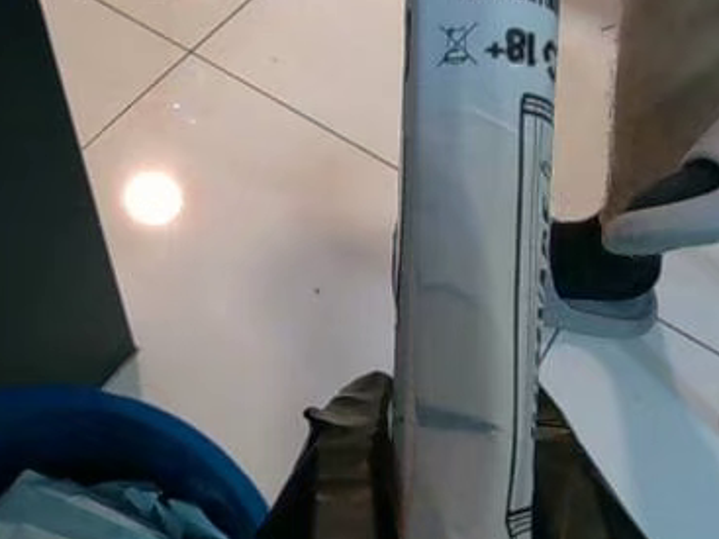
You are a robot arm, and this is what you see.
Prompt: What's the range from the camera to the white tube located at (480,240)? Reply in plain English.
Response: The estimated depth of the white tube located at (480,240) from the camera is 6.5 centimeters.

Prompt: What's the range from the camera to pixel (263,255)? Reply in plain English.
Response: The estimated depth of pixel (263,255) from the camera is 82.3 centimeters.

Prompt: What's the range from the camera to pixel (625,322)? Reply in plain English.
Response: The estimated depth of pixel (625,322) from the camera is 83.1 centimeters.

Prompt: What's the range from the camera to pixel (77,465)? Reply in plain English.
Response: The estimated depth of pixel (77,465) from the camera is 49.9 centimeters.

